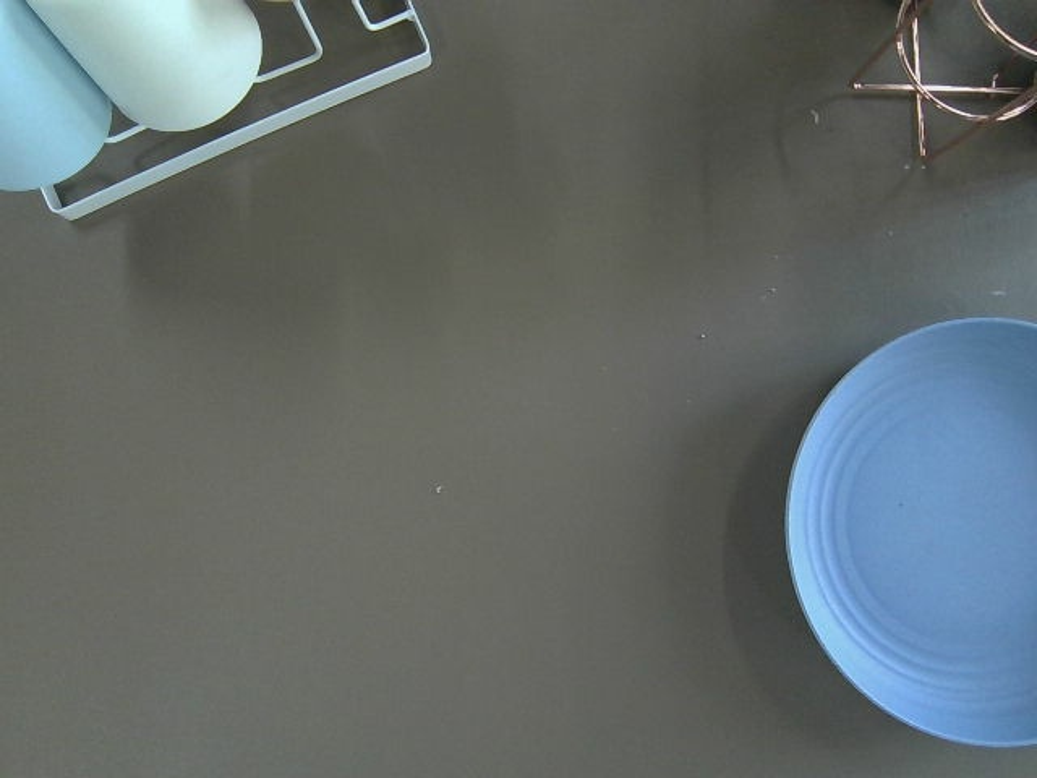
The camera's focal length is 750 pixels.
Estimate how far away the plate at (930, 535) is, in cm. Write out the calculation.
Physical size ~ 20.7 cm
Edge pixels: (910, 333), (910, 725)
Size in the image = 725 - 333 = 392 px
Depth = focal length * physical size / size in the image = 750 * 20.7 / 392 = 39.6 cm
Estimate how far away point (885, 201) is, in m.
0.436
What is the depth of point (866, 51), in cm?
44.2
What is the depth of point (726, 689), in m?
0.412
